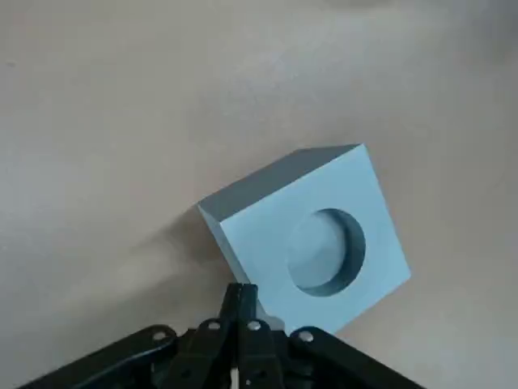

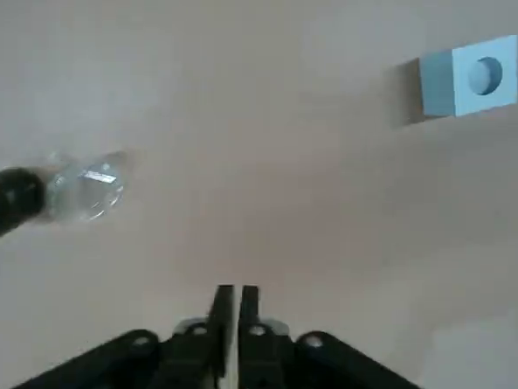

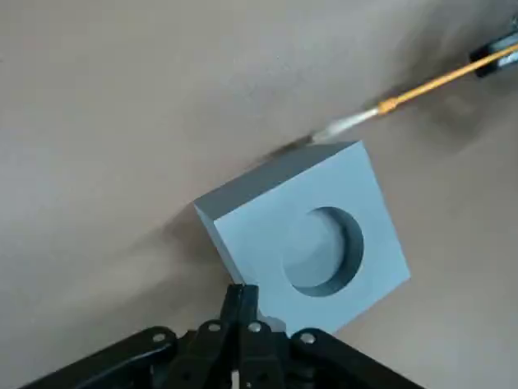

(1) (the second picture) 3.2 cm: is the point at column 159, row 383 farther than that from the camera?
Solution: Yes
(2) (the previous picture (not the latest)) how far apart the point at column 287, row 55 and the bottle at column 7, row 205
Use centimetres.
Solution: 45.4 cm
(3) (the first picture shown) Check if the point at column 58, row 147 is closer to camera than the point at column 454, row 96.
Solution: Yes
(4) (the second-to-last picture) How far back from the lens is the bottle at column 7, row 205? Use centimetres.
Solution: 47.1 cm
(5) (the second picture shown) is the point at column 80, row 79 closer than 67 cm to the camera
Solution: Yes
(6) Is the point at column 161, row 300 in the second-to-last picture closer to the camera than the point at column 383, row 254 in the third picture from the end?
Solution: No
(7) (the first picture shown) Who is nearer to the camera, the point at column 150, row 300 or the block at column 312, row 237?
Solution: The block at column 312, row 237
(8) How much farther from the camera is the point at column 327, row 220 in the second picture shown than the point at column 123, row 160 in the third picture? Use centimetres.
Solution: 36.9 cm
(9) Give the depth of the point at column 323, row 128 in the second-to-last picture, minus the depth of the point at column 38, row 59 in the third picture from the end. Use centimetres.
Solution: 34.8 cm
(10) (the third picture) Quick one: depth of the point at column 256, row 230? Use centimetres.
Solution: 15.6 cm
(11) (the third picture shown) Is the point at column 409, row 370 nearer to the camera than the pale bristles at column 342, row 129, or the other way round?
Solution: The pale bristles at column 342, row 129
